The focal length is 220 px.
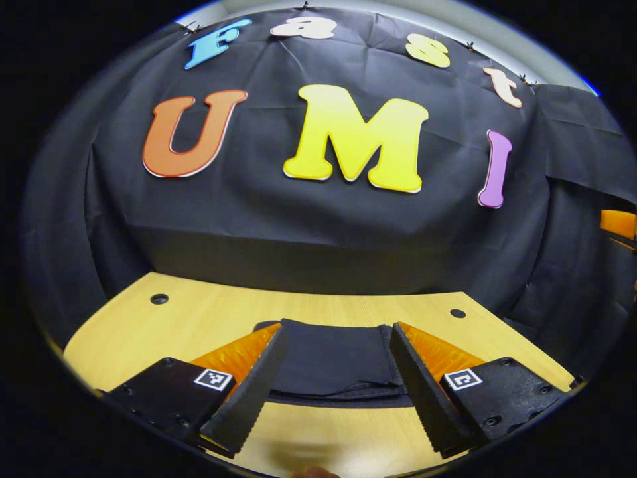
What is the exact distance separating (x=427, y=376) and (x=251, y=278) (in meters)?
0.557

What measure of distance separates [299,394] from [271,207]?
1.459 feet

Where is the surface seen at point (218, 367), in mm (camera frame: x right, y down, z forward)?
(-54, 73, 81)

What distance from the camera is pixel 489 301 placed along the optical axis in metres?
0.696

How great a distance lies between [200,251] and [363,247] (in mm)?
449

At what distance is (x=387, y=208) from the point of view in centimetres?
52.6

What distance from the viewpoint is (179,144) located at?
43.8 cm

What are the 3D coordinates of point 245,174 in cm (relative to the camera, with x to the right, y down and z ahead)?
(-18.2, -17.7, 48.0)

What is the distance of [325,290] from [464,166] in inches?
23.80

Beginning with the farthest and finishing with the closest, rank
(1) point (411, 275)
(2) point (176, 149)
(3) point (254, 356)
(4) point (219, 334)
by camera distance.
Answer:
(1) point (411, 275) > (2) point (176, 149) > (4) point (219, 334) > (3) point (254, 356)

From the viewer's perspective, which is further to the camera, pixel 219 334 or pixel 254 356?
pixel 219 334

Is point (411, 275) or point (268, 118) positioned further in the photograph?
point (411, 275)

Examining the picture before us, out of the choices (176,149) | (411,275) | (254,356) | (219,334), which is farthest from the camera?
(411,275)

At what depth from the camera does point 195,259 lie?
1.753 feet

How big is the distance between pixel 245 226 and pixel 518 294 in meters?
1.313

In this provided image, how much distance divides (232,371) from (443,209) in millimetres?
636

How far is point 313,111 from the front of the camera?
447mm

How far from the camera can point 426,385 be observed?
0.205 feet

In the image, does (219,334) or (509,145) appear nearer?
(219,334)

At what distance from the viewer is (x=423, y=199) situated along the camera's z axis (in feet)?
1.722

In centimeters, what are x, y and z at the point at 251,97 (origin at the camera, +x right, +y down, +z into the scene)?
(-19.3, -42.5, 42.9)

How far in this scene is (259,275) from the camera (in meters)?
0.566

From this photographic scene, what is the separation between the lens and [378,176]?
0.503 m
